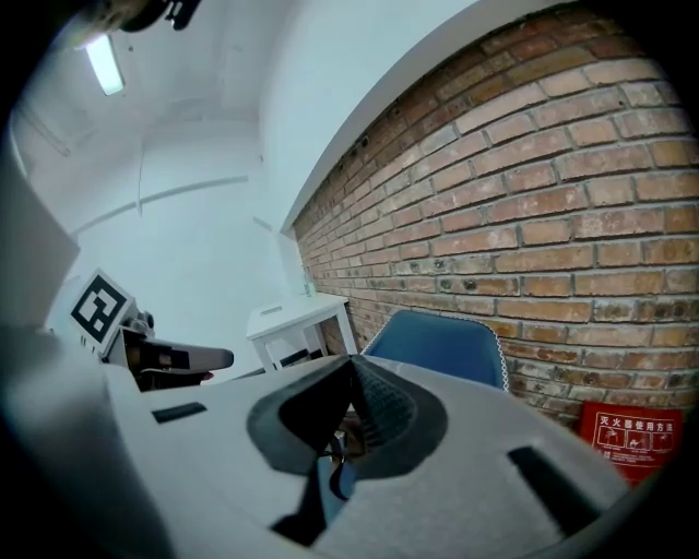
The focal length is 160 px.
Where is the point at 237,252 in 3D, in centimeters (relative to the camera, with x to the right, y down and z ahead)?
(-110.4, -22.2, 140.6)

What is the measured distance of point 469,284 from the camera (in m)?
0.392

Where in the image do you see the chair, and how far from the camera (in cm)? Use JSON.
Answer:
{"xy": [437, 339], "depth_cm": 33.6}

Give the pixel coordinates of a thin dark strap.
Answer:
(333, 472)

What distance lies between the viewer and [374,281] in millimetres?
741

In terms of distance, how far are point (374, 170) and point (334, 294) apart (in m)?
0.810

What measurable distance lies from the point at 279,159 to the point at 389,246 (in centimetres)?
109.3

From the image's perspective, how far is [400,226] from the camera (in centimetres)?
53.9

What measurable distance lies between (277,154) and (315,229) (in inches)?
26.27

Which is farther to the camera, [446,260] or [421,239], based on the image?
[421,239]

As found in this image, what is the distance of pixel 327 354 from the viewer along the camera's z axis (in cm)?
167.4

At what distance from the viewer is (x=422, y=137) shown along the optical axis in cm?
36.7

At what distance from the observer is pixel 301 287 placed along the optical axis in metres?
1.641

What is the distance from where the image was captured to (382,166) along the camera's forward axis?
518 mm

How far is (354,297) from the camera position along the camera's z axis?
93.0cm

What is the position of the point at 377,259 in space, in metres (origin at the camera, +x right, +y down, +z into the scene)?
(0.110, -0.069, 0.684)

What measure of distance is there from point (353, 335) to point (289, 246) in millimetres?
1079

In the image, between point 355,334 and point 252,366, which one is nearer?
point 355,334

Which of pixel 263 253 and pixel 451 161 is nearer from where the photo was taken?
pixel 451 161
